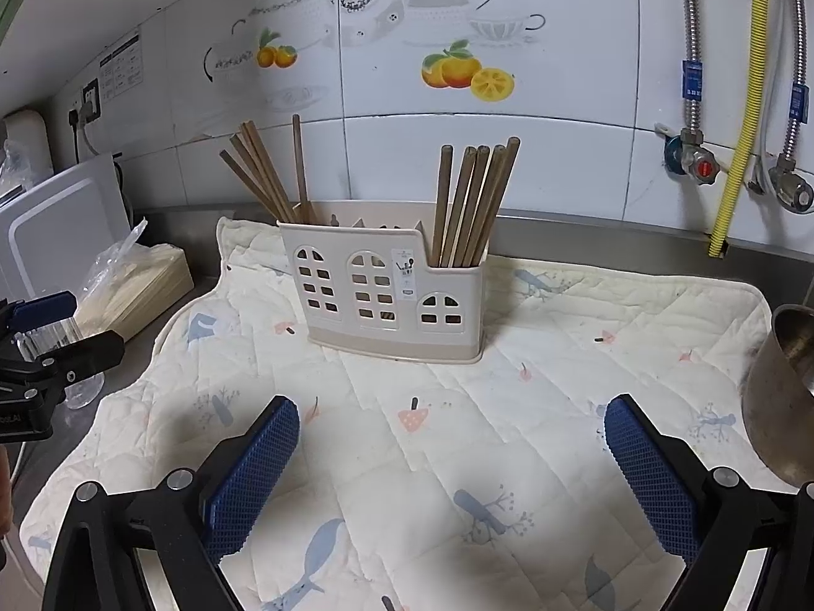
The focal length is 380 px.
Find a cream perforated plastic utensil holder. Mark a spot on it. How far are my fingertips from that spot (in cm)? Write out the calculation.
Where the fingertips would meet: pixel (452, 397), depth ≈ 12.9 cm
Cream perforated plastic utensil holder: pixel (369, 291), depth ≈ 34.2 cm
Ahead = object depth − fingertip depth = 34.2 − 12.9 = 21.3 cm
Right of the fingertips ≈ -7.4 cm
Down from the fingertips ≈ -3.7 cm
Straight-line distance = √(ahead² + right² + down²) = √(21.3² + (-7.4)² + (-3.7)²) = 22.9 cm
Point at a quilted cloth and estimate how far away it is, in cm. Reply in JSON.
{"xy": [451, 521], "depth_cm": 23.0}
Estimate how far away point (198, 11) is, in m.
0.35
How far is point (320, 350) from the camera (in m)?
0.39
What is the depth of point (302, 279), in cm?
35.8
